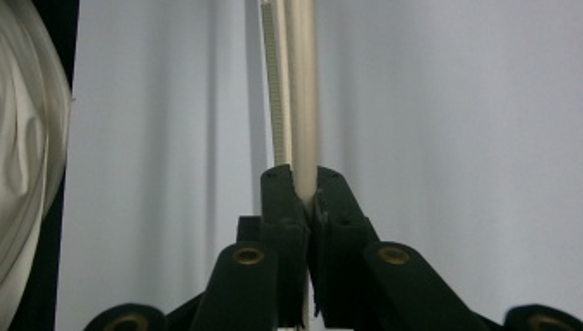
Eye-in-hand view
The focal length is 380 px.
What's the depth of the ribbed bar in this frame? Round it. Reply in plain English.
9 inches or so.
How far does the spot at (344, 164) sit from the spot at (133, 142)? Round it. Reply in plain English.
That's roughly 5 inches.
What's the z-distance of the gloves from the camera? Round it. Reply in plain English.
The camera can't see the gloves from here.
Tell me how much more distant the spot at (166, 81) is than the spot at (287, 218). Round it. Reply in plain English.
The spot at (166, 81) is farther by 5 inches.
